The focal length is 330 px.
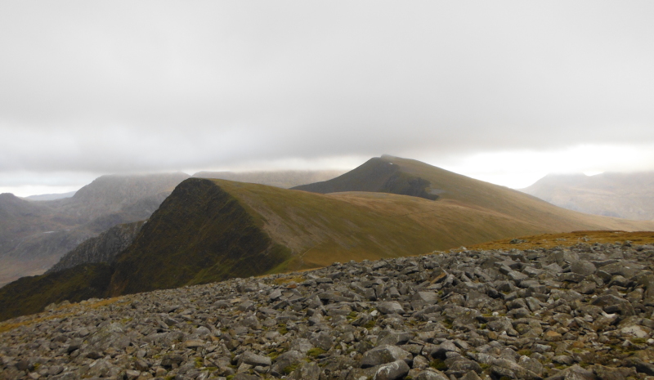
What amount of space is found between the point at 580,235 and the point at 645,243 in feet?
57.2

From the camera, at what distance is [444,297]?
16.0m

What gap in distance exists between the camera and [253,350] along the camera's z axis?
1352cm

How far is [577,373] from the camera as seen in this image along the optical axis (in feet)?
25.1

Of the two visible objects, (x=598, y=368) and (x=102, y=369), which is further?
(x=102, y=369)

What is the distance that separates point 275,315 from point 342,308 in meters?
4.11

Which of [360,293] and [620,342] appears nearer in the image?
[620,342]

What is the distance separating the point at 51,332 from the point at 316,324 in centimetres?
2427

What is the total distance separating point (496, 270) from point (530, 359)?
34.2 feet

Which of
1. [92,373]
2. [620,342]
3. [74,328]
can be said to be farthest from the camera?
[74,328]

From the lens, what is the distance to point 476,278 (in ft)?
58.4

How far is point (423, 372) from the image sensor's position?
8.85 metres

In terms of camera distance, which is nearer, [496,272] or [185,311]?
[496,272]

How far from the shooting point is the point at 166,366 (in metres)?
13.4

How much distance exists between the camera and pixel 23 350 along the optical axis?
813 inches

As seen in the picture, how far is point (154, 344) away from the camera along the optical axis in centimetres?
1630

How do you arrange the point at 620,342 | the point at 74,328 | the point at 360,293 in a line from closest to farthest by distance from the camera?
the point at 620,342
the point at 360,293
the point at 74,328

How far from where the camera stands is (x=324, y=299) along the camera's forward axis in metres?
19.6

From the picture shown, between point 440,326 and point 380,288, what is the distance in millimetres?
7497

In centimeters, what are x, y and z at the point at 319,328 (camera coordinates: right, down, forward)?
(-35, 616, 1480)

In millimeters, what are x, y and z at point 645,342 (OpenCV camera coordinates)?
(8596, 4105, 8953)

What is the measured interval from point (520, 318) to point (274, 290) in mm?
16884

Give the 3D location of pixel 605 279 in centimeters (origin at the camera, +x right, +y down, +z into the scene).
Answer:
(1180, 381, 1406)
